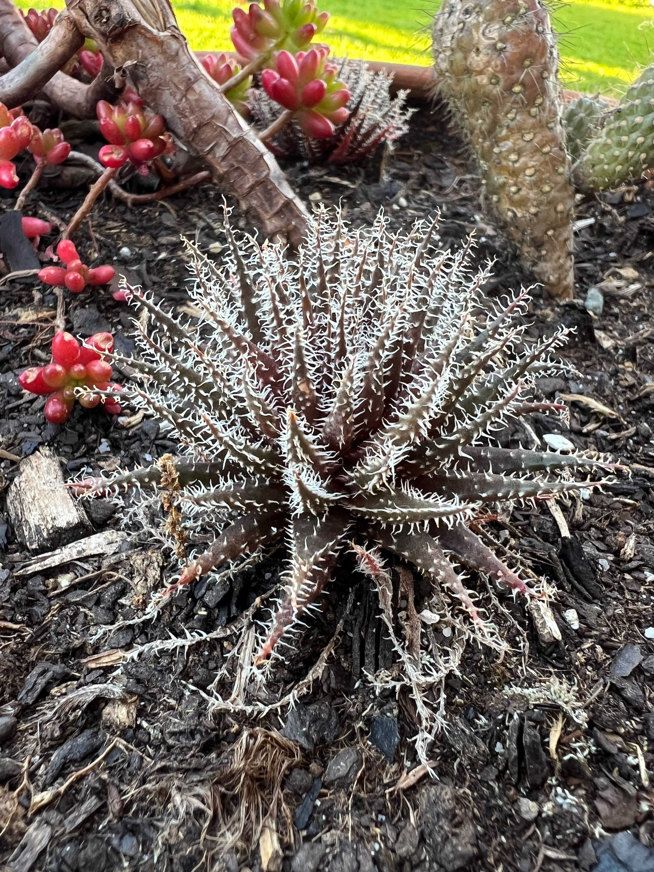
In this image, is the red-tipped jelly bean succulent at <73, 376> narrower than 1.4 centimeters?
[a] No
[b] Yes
a
